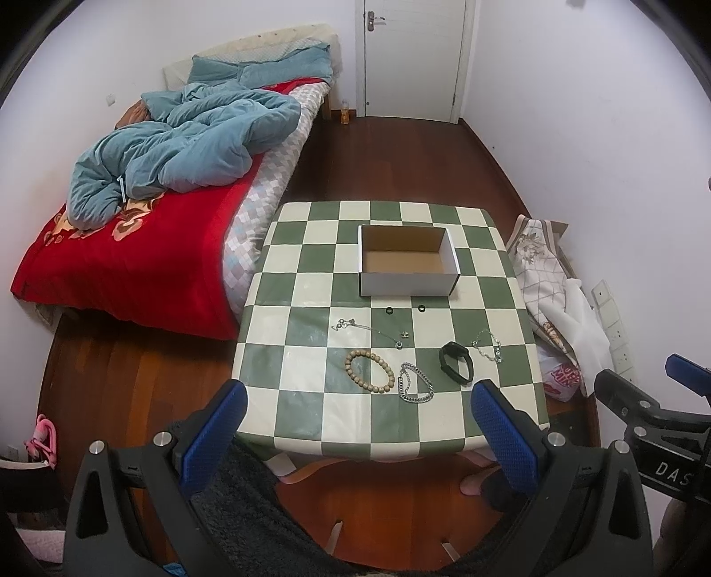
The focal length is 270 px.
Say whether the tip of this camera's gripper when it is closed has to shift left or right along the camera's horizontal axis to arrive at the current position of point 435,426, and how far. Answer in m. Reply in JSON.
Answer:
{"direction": "right", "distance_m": 0.125}

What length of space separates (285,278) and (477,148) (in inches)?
82.42

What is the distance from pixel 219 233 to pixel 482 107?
84.28 inches

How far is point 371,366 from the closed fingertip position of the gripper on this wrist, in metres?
0.331

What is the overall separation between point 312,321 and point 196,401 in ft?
2.229

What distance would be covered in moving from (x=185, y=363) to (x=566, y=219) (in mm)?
1738

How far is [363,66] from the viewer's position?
1.660m

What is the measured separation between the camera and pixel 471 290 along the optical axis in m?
0.535

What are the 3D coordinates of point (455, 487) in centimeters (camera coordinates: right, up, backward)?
(30.9, -59.0, -67.8)

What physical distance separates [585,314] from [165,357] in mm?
1570

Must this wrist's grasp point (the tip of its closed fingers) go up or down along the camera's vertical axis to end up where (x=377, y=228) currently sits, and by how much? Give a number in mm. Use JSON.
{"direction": "up", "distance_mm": 182}

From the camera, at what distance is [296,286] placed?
0.540 metres

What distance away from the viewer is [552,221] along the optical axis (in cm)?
84.4

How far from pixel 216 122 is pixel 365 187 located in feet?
3.131

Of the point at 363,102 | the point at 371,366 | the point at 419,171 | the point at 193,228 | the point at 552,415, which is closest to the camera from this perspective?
the point at 371,366

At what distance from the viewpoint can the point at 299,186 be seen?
4.866ft

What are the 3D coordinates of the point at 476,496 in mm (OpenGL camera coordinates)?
(382, -631, -651)

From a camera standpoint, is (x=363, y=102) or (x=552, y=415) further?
(x=363, y=102)

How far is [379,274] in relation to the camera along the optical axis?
1.538 ft

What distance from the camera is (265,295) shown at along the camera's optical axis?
1.739 feet

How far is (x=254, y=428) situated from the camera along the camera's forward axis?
15.35 inches

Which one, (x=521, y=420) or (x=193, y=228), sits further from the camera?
(x=193, y=228)

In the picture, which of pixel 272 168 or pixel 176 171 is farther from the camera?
pixel 272 168

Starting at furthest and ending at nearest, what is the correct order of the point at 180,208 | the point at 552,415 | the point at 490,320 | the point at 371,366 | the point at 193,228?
the point at 552,415 > the point at 180,208 > the point at 193,228 > the point at 490,320 > the point at 371,366

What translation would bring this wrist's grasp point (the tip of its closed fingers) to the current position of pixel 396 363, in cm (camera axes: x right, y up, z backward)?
(6.6, -7.2, -32.4)

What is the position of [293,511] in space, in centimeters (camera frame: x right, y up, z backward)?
(-19.9, -65.1, -64.1)

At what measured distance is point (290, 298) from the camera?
1.725 feet
